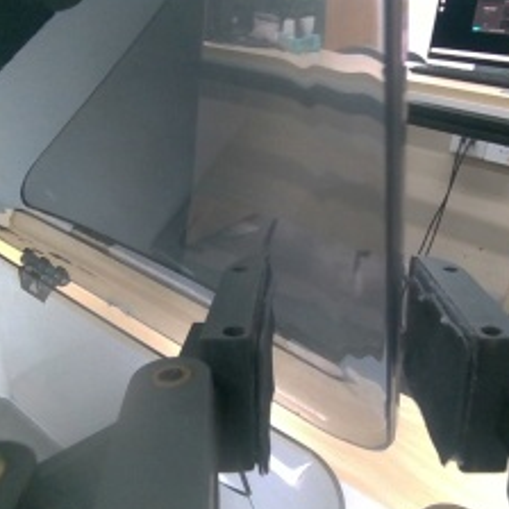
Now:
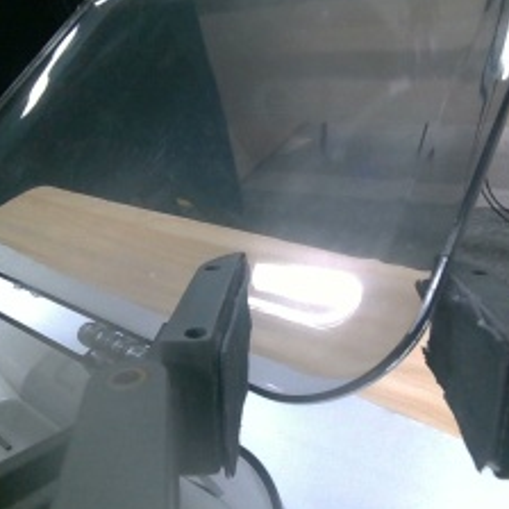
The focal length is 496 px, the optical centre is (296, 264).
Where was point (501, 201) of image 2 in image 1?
hidden
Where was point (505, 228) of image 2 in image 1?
hidden
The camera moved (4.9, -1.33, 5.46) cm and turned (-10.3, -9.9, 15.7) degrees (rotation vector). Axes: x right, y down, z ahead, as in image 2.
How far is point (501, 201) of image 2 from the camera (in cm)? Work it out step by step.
In image 1: hidden, so can't triangulate
Estimated depth ≈ 141.0 cm
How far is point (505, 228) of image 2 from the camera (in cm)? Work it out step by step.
In image 1: hidden, so can't triangulate
Estimated depth ≈ 132.0 cm
